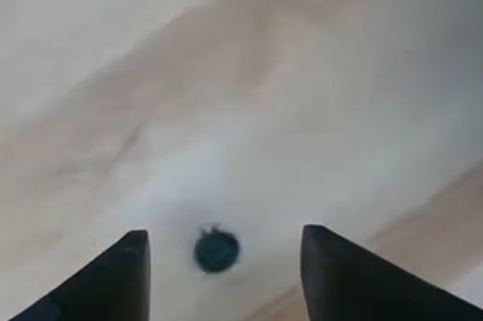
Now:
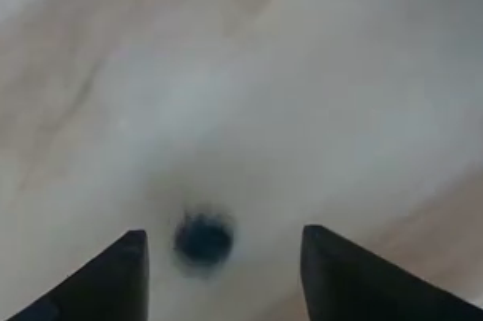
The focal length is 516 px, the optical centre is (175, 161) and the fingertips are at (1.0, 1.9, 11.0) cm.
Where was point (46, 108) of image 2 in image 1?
[101, 153]
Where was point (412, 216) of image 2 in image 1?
[375, 237]
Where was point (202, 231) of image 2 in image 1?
[215, 243]
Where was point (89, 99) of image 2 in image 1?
[134, 146]
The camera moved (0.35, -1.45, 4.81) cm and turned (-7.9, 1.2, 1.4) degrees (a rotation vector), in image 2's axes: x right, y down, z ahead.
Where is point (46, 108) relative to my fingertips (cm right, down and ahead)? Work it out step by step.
Match in image 1: (101, 153)
Lens distortion: small
Without the rotation = (101, 153) rotated by (7.9, -1.2, -1.4) degrees = (88, 83)
Shift in x = 88 - 46 = 42 px
Pixels from centre = 88 - 175 = -87 px
Depth = (focal length × move right - pixels from centre × move ahead) / shift = (516 × 0.35 - (-87) × 4.81) / 42 = (180.6 - (-418.47)) / 42 = 599.07 / 42 = 14.3 cm
Right of the camera = (x - centre x) × depth / focal length = (46 - 175) × 14.3 / 516 = -3.6 cm
Down from the camera = (y - centre y) × depth / focal length = (108 - 161) × 14.3 / 516 = -1.5 cm
Offset = (right, down, depth) - fingertips = (-3.6, -1.5, 14.3) - (1.0, 1.9, 11.0) = (-4.6, -3.4, 3.3) cm
Would the fingertips close on that exact spot? no
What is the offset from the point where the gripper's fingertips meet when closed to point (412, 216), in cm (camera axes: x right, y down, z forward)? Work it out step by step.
Match in image 1: (375, 237)
Lens distortion: small
Without the rotation = (375, 237) rotated by (7.9, -1.2, -1.4) degrees = (362, 160)
Shift in y = 160 - 216 = -56 px
Pixels from centre = 160 - 161 = -1 px
Depth = (focal length × move down - pixels from centre × move ahead) / shift = (516 × (-1.45) - (-1) × 4.81) / (-56) = (-748.2 - (-4.81)) / (-56) = -743.39 / (-56) = 13.3 cm
Right of the camera = (x - centre x) × depth / focal length = (412 - 175) × 13.3 / 516 = 6.1 cm
Down from the camera = (y - centre y) × depth / focal length = (216 - 161) × 13.3 / 516 = 1.4 cm
Offset = (right, down, depth) - fingertips = (6.1, 1.4, 13.3) - (1.0, 1.9, 11.0) = (5.1, -0.5, 2.3) cm
Would the fingertips close on that exact spot? no
